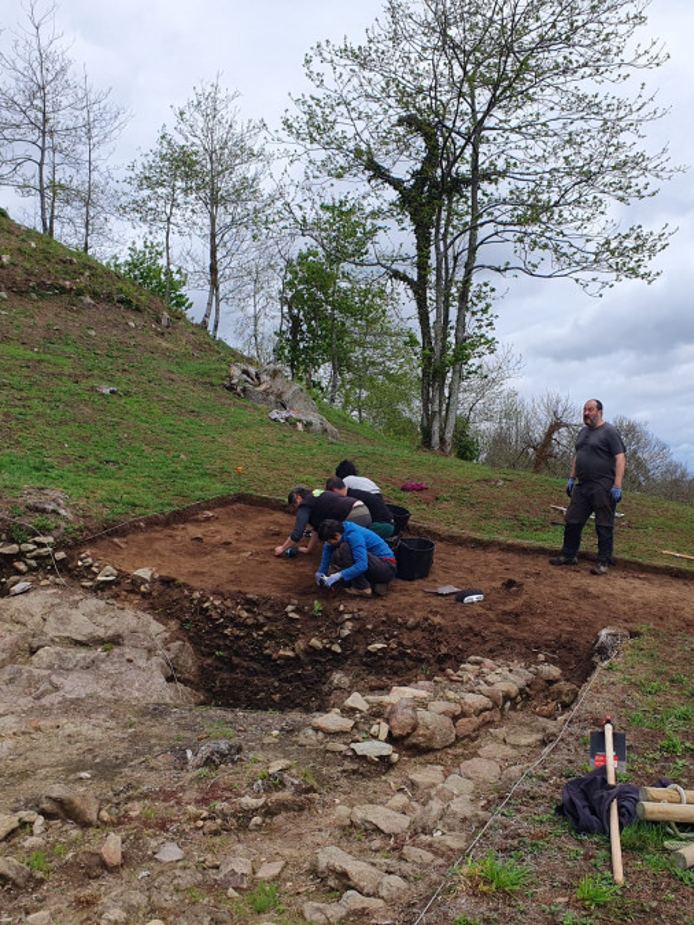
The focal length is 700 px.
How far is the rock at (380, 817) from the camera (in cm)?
364.6
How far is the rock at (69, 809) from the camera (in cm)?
341.8
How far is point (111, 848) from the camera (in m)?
3.146
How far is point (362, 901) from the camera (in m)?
2.957
